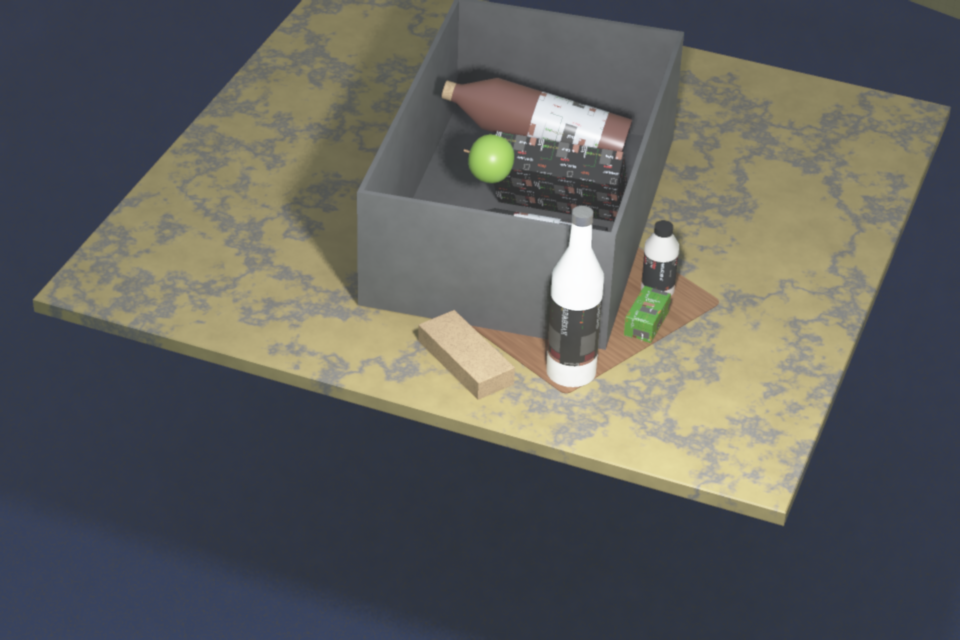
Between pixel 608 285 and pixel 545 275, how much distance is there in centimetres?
9.8

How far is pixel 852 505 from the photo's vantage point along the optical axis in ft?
14.176

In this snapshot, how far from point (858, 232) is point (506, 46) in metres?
0.689

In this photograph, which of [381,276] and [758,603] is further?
[758,603]

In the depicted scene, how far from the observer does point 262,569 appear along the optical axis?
4.137 m

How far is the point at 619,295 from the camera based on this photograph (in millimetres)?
3420

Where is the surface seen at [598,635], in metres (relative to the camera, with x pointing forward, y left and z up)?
(4.031, -0.220, -0.586)

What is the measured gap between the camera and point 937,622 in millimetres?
4081

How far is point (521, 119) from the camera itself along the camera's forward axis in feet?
11.613

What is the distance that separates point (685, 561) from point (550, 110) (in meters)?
1.074

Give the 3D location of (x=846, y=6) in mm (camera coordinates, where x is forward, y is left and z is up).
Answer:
(5818, -983, 840)

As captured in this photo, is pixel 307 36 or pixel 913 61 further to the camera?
pixel 913 61

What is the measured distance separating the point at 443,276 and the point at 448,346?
0.383ft

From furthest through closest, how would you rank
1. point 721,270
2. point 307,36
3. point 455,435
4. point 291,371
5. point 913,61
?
point 913,61, point 455,435, point 307,36, point 721,270, point 291,371

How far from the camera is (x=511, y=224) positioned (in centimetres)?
326.0

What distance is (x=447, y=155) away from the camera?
147.87 inches

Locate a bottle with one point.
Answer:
(537, 114)

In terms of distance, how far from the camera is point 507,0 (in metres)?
5.791
